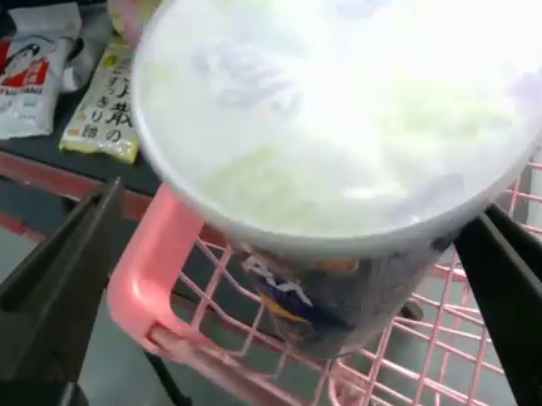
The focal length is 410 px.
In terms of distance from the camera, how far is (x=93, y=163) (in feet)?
1.675

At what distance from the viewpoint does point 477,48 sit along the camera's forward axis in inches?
2.68

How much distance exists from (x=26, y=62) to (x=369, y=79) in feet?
2.216

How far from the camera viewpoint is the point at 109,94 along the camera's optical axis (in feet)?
1.728

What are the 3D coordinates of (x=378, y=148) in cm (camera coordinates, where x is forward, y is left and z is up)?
(6.3, -1.6, 0.8)

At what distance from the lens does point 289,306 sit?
12.1 cm

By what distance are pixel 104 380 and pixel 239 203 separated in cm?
103.9

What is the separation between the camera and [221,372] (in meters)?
0.153

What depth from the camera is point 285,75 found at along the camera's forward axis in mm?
69

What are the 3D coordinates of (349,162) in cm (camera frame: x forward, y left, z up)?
(6.2, -1.1, 0.6)

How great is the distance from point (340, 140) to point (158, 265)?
12.8 centimetres

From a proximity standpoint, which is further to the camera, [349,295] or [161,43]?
[349,295]

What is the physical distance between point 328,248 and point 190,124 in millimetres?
30

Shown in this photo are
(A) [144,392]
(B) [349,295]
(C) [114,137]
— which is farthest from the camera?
(A) [144,392]

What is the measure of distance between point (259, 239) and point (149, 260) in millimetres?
119

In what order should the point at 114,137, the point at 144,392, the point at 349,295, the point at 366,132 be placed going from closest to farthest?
the point at 366,132
the point at 349,295
the point at 114,137
the point at 144,392

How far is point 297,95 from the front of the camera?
67 millimetres

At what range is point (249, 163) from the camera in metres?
0.064

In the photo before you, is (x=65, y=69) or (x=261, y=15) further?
(x=65, y=69)

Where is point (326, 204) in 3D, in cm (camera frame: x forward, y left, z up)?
(6.1, -0.8, 0.0)

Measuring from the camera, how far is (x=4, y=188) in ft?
3.746

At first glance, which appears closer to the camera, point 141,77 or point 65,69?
point 141,77

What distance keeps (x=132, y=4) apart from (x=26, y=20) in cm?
38.5
